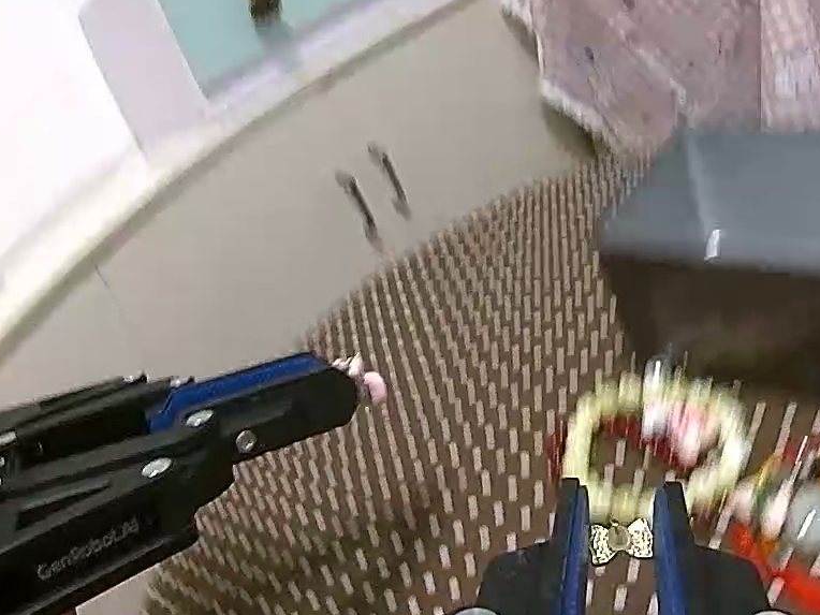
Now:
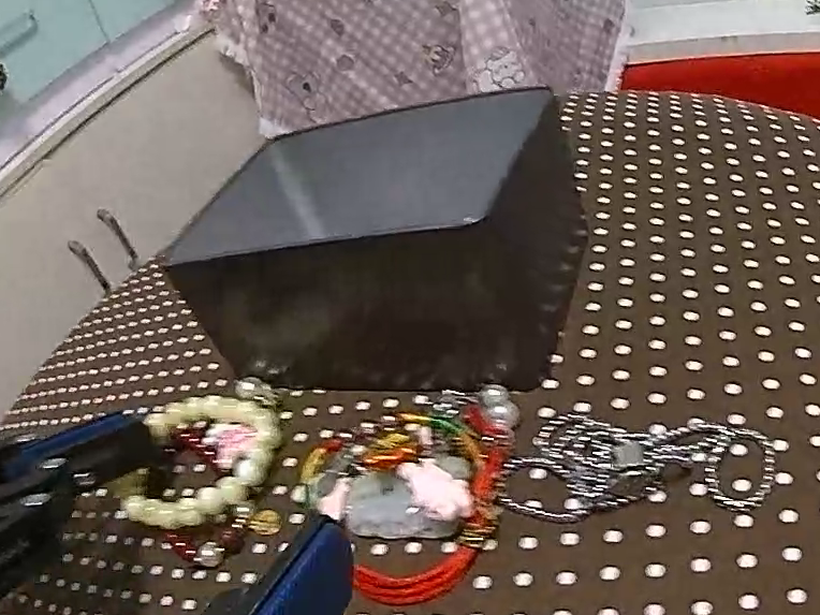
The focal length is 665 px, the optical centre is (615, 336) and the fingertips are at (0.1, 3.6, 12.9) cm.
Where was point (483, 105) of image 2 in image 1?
out of view
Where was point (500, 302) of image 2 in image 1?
out of view
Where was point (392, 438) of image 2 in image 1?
out of view
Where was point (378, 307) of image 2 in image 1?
out of view
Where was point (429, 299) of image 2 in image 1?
out of view
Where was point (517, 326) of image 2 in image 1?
out of view
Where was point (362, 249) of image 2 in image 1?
out of view
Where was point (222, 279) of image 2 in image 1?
[656, 271]
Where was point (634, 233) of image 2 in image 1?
out of view
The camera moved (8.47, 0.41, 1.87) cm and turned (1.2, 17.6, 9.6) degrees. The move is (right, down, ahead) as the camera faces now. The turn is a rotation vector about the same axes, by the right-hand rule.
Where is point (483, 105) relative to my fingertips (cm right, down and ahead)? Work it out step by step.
Same point in image 1: out of view, so can't triangulate
Estimated depth ≈ 23.7 cm
Right of the camera ≈ -5.0 cm
Down from the camera ≈ -8.7 cm
Offset = (right, down, depth) - fingertips = (-5.0, -8.7, 23.7) - (0.1, 3.6, 12.9) = (-5.1, -12.3, 10.8) cm
Between the fingers? no
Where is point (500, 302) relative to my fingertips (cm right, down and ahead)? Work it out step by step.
Same point in image 1: out of view, so can't triangulate
Estimated depth ≈ 19.5 cm
Right of the camera = (x - centre x) × depth / focal length = (500 - 615) × 19.5 / 665 = -3.4 cm
Down from the camera = (y - centre y) × depth / focal length = (302 - 336) × 19.5 / 665 = -1.0 cm
Offset = (right, down, depth) - fingertips = (-3.4, -1.0, 19.5) - (0.1, 3.6, 12.9) = (-3.5, -4.6, 6.6) cm
Between the fingers? no
